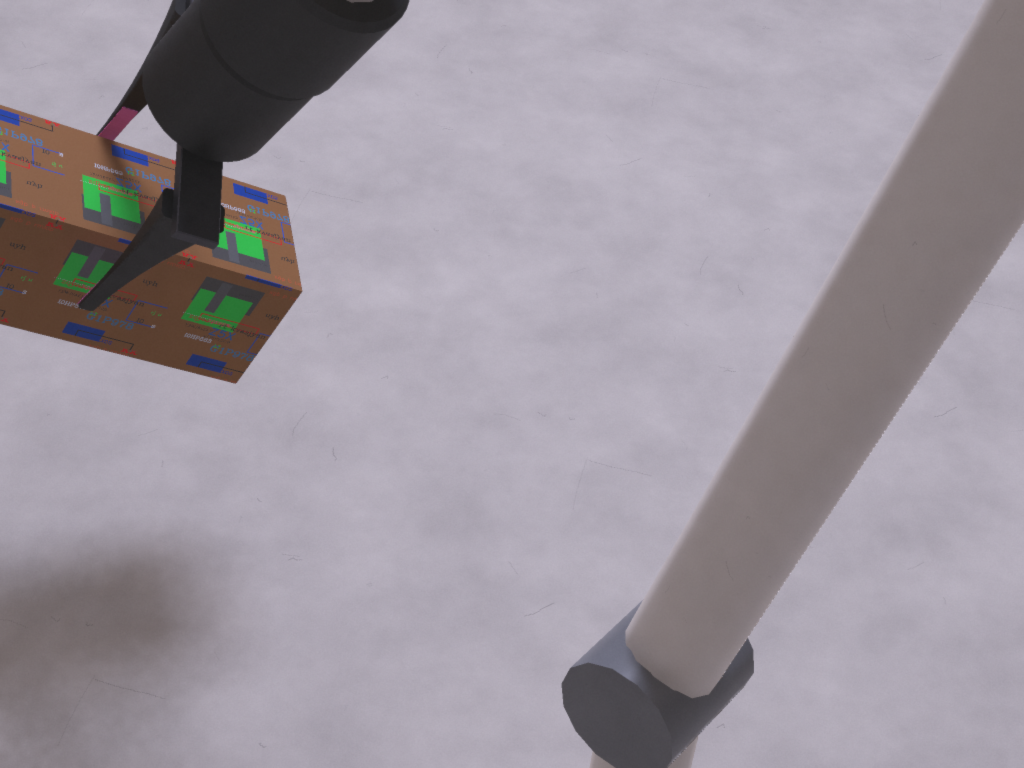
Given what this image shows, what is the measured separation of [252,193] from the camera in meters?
0.915

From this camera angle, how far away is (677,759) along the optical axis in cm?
76.0

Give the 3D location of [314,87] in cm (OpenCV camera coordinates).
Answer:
(-7.8, -11.8, 71.9)

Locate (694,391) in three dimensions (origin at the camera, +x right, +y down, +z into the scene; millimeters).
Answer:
(118, 5, 1175)

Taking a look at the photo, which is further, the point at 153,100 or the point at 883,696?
the point at 883,696

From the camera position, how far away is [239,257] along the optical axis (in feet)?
2.871

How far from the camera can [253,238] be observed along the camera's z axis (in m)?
0.891

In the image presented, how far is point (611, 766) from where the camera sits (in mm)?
768

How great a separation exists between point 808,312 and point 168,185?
0.395 meters

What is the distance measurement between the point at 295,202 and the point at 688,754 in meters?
0.647

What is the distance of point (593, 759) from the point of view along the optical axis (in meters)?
0.787

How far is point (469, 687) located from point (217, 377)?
21.5 cm

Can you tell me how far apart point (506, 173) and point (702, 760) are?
544 millimetres

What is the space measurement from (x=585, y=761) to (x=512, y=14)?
2.554 ft

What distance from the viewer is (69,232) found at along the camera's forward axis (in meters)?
0.826

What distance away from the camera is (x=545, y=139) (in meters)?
1.388

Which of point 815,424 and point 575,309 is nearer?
point 815,424

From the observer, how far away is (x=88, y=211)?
32.89 inches

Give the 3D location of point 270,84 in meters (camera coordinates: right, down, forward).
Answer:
(-0.095, -0.117, 0.711)

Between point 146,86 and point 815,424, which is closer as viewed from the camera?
point 815,424

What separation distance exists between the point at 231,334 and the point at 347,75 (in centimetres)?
57.9

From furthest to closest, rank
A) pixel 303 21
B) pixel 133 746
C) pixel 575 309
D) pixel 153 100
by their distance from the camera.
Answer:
pixel 575 309 > pixel 133 746 > pixel 153 100 > pixel 303 21

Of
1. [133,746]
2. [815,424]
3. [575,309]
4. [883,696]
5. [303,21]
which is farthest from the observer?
[575,309]
